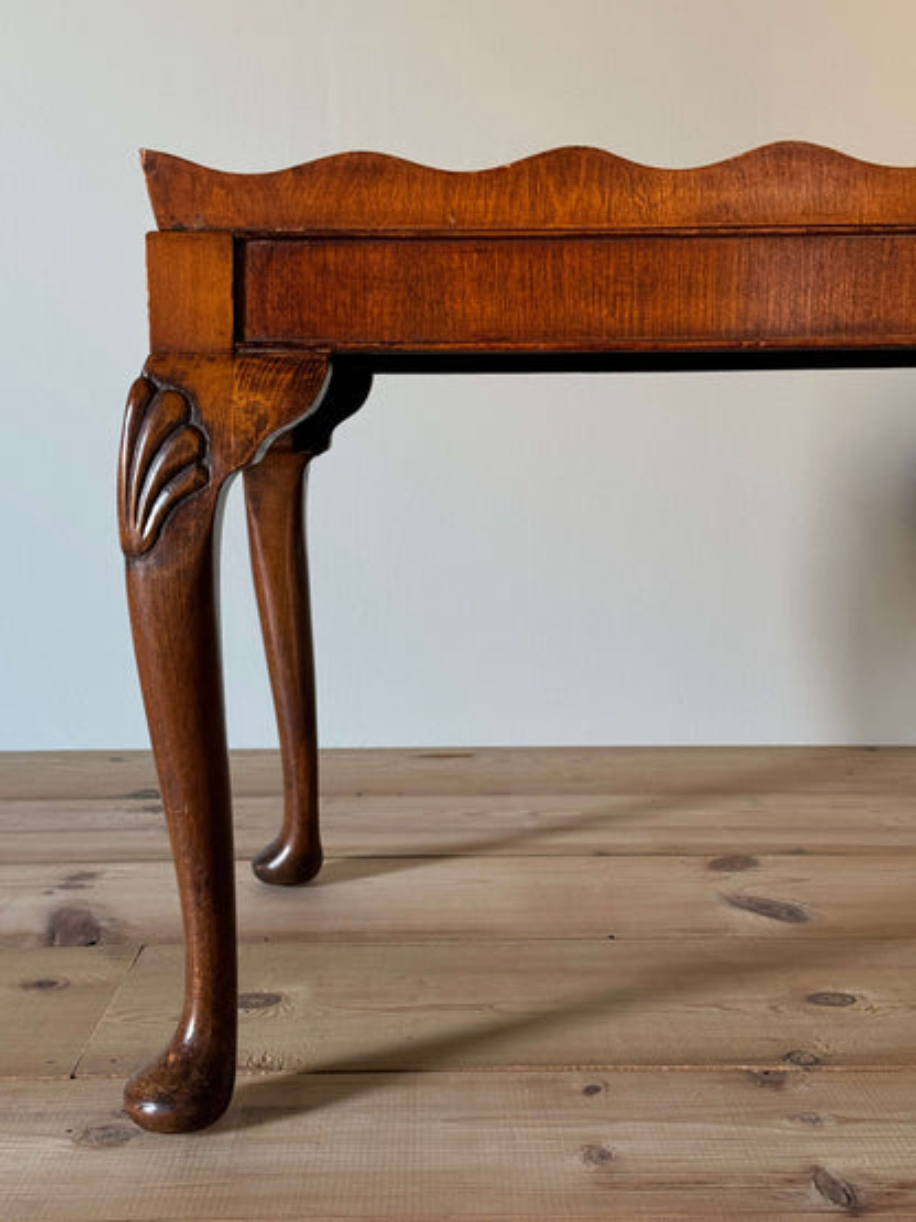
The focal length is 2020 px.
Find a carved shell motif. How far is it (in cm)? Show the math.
Location: (157, 461)
Opposite edges: (142, 553), (168, 388)
Size in the image = √((168 − 142)² + (553 − 388)²) = 167 px
Physical size ≈ 8.0 cm
Depth = focal length × physical size ÷ size in the image = 2020 × 8.0 ÷ 167 = 96.8 cm
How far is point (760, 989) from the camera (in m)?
1.161
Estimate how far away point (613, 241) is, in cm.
96.2
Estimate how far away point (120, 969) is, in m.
1.192
